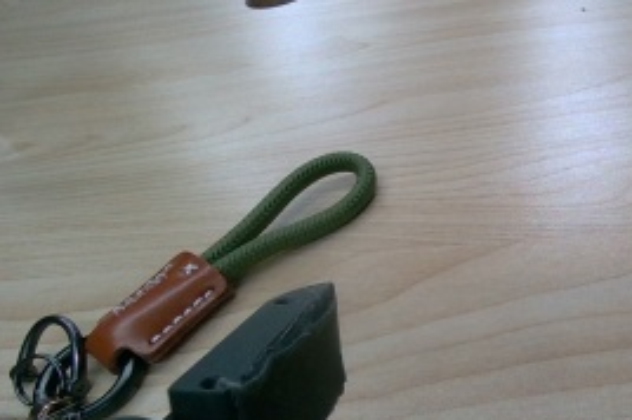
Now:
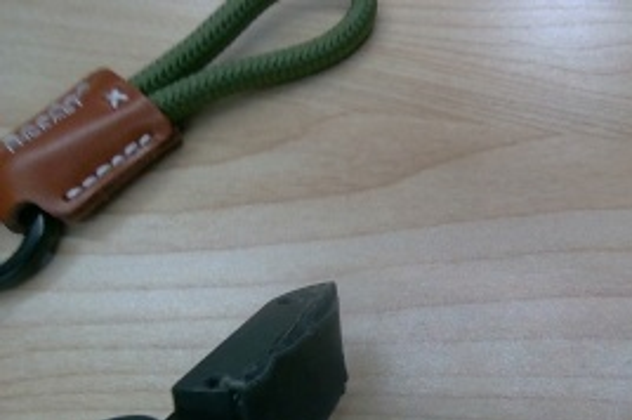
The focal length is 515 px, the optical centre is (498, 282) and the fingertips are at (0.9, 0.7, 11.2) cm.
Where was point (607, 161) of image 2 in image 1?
[564, 253]
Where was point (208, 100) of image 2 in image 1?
[255, 261]
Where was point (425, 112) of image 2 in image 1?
[415, 243]
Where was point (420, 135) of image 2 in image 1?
[411, 261]
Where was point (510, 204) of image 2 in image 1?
[485, 297]
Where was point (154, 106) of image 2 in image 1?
[216, 270]
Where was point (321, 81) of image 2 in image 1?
[338, 236]
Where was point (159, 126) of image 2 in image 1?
[218, 283]
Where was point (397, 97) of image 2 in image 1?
[393, 237]
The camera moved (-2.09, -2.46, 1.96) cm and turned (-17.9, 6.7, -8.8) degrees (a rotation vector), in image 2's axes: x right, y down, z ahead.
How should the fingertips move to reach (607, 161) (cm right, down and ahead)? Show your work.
Match in image 1: (564, 253)
Lens distortion: small
With the camera's turn undone = (564, 253) rotated by (17.9, -6.7, 8.8) degrees = (522, 91)
Disparity in x = 522 − 607 = -85 px
Pixels from centre = 522 − 498 = 24 px
Depth = (focal length × move right − pixels from centre × move ahead) ÷ disparity = (515 × (-2.09) − 24 × 1.96) ÷ (-85) = (-1076.35 − 47.04) ÷ (-85) = -1123.39 ÷ (-85) = 13.2 cm
Right of the camera = (x − centre x) × depth ÷ focal length = (607 − 498) × 13.2 ÷ 515 = 2.8 cm
Down from the camera = (y − centre y) × depth ÷ focal length = (161 − 282) × 13.2 ÷ 515 = -3.1 cm
Offset = (right, down, depth) − fingertips = (2.8, -3.1, 13.2) − (0.9, 0.7, 11.2) = (1.9, -3.8, 2.0) cm
If I closed now, would that point be between the fingertips? no
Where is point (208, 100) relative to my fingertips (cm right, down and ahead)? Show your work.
Match in image 1: (255, 261)
Lens distortion: small
With the camera's turn undone = (255, 261) rotated by (17.9, -6.7, 8.8) degrees = (173, 36)
Disparity in y = 36 − 100 = -64 px
Pixels from centre = 36 − 282 = -246 px
Depth = (focal length × move down − pixels from centre × move ahead) ÷ disparity = (515 × (-2.46) − (-246) × 1.96) ÷ (-64) = (-1266.9 − (-482.16)) ÷ (-64) = -784.74 ÷ (-64) = 12.3 cm
Right of the camera = (x − centre x) × depth ÷ focal length = (208 − 498) × 12.3 ÷ 515 = -6.9 cm
Down from the camera = (y − centre y) × depth ÷ focal length = (100 − 282) × 12.3 ÷ 515 = -4.3 cm
Offset = (right, down, depth) − fingertips = (-6.9, -4.3, 12.3) − (0.9, 0.7, 11.2) = (-7.8, -5.0, 1.1) cm
If I closed now, would that point be between the fingertips? no
